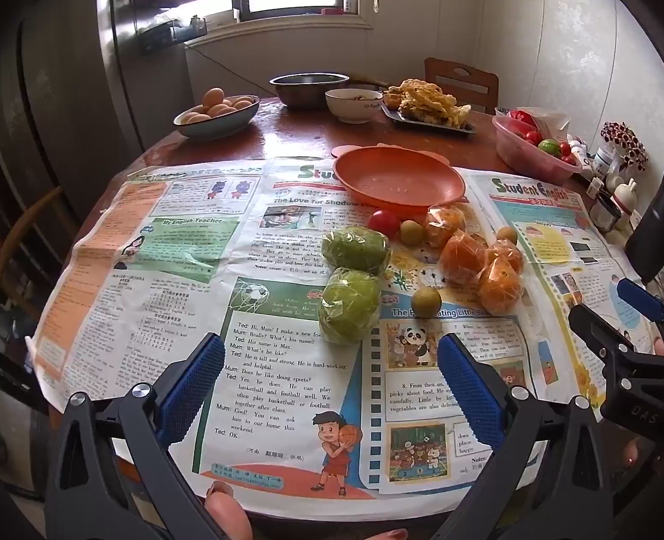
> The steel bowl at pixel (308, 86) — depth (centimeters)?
44.2 centimeters
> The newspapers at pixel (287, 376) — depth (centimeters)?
15.9 centimeters
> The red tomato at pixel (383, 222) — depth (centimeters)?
22.7 centimeters
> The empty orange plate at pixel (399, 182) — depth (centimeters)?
30.1 centimeters
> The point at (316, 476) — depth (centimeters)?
11.7 centimeters
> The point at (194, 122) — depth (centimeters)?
37.6 centimeters
